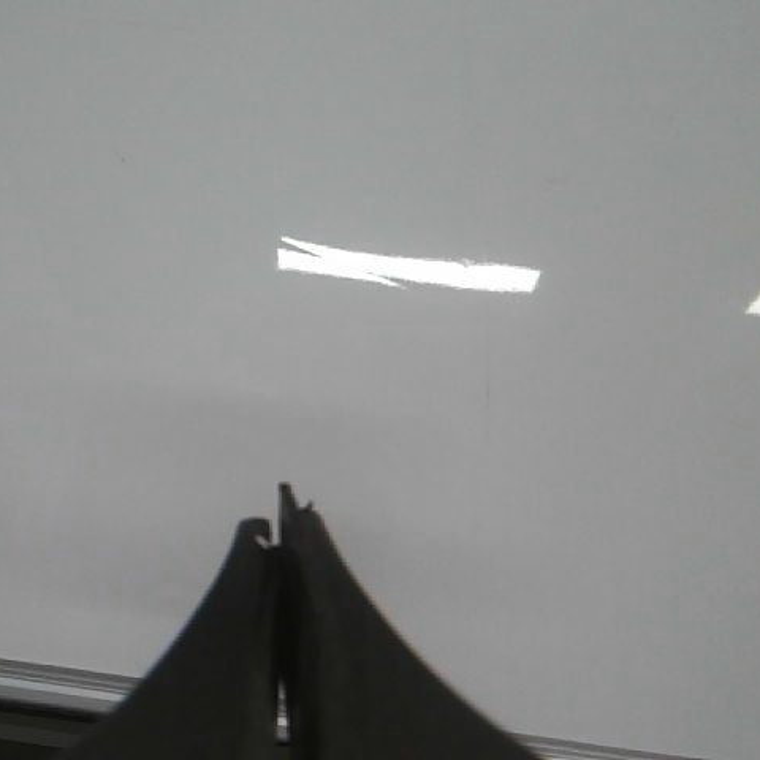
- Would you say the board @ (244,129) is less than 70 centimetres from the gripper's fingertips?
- Yes
